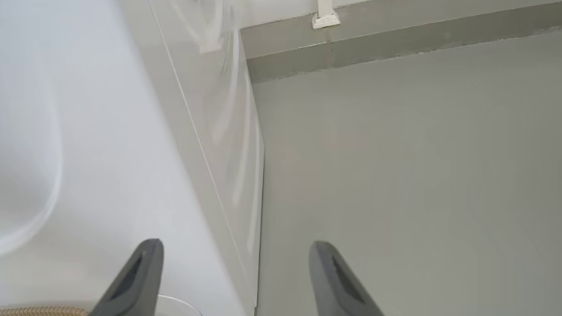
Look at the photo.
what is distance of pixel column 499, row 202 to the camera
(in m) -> ~0.579 m.
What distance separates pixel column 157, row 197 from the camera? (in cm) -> ~30.0 cm.
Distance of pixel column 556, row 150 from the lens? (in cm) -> ~64.2 cm.
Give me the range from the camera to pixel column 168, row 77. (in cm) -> ~26.8 cm.
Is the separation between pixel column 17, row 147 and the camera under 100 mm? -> No.
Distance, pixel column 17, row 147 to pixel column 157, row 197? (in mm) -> ~125 mm.
